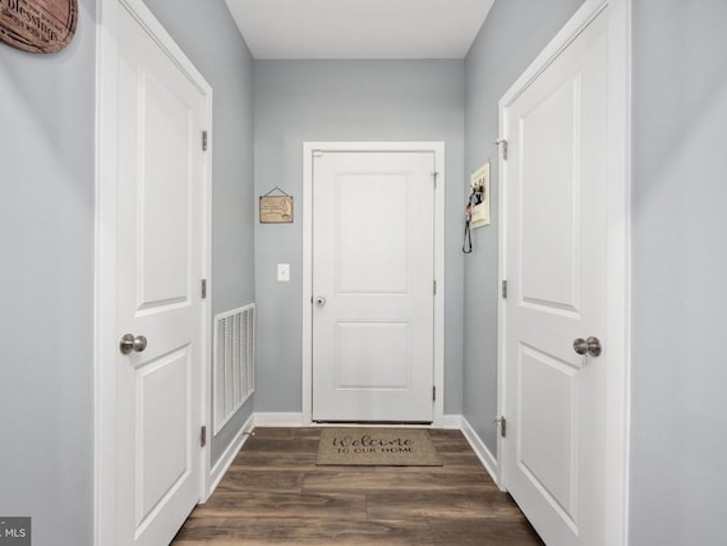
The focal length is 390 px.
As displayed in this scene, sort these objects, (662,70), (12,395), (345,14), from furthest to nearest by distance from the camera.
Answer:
(345,14) → (662,70) → (12,395)

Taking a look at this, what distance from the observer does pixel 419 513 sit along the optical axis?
6.00 feet

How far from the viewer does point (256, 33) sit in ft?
8.09

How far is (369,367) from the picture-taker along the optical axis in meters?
2.82

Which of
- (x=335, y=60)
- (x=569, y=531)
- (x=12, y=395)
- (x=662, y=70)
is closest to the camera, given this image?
(x=12, y=395)

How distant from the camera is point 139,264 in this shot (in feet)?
4.27

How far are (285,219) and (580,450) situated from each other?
2.16 m

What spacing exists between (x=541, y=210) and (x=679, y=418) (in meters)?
0.94

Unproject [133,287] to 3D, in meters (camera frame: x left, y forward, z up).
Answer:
(0.76, 1.26, -0.05)

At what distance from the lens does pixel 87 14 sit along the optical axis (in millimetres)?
1020

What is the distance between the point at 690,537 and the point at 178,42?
2.32m

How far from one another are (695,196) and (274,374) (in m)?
2.50

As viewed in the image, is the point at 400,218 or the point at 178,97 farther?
the point at 400,218

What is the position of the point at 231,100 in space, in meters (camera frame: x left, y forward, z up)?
(0.78, 2.29, 1.02)

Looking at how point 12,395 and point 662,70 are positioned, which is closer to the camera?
point 12,395

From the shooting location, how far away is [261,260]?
2.78 metres

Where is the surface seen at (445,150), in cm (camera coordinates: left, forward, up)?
(-58, 279, 87)

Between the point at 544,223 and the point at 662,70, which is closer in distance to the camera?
the point at 662,70

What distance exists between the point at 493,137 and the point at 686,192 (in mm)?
1358

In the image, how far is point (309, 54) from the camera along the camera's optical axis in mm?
2712

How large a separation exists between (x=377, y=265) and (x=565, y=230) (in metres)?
1.46

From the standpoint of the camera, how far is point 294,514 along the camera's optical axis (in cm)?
179

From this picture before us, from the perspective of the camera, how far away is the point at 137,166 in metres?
1.29
